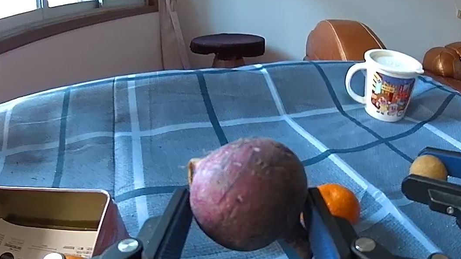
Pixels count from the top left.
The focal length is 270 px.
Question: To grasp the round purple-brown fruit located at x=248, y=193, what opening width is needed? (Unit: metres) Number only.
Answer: 0.046

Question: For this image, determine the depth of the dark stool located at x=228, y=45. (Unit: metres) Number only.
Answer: 1.918

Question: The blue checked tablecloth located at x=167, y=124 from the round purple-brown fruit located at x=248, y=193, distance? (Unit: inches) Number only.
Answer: 10.2

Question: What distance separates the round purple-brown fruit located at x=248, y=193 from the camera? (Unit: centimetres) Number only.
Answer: 8.9

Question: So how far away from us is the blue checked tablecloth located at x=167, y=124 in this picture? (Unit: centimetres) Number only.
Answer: 32.7

